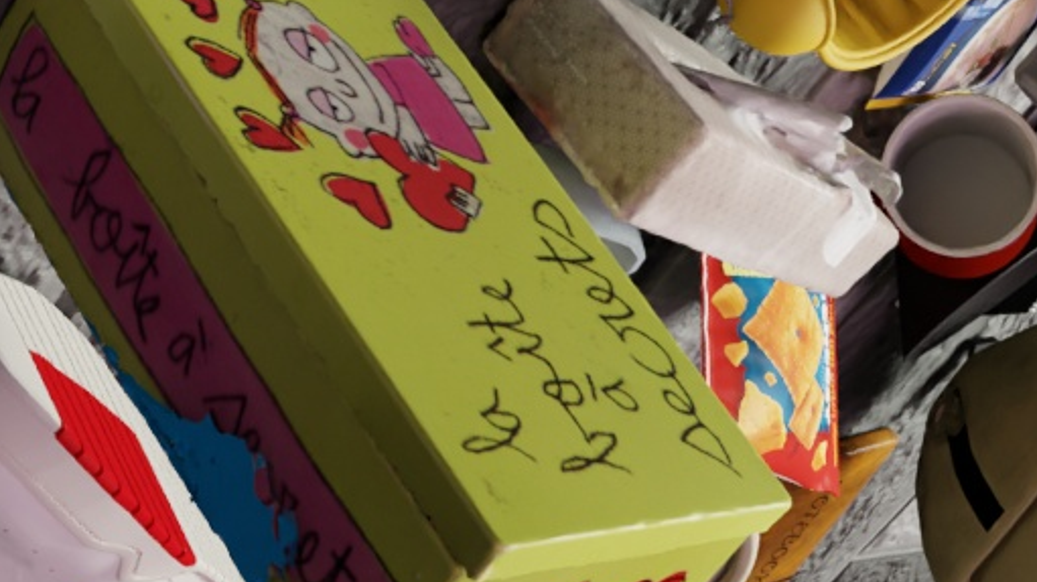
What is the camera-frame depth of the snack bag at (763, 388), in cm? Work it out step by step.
Edge pixels: (785, 281), (793, 487)
True size across the view: about 9.2 cm
Size in the image = sqrt((793 - 785)^2 + (487 - 281)^2) = 206 px
Focal length: about 1860 px
Distance from the camera = focal length * true size / size in the image = 1860 * 9.2 / 206 = 83.1 cm
